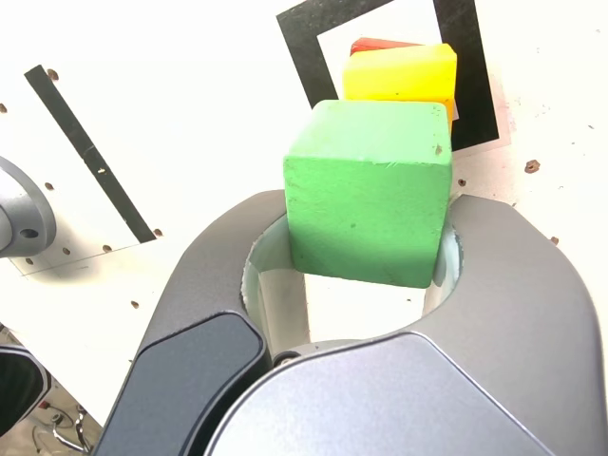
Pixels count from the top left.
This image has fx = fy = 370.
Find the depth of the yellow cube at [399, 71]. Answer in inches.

Somewhere near 5.1 in.

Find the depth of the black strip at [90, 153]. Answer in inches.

Somewhere near 11.3 in.

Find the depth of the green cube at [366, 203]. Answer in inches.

Somewhere near 3.6 in.

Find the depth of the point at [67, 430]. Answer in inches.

Somewhere near 96.6 in.

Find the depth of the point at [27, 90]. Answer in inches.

Somewhere near 10.7 in.

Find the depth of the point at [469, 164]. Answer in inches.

Somewhere near 8.7 in.

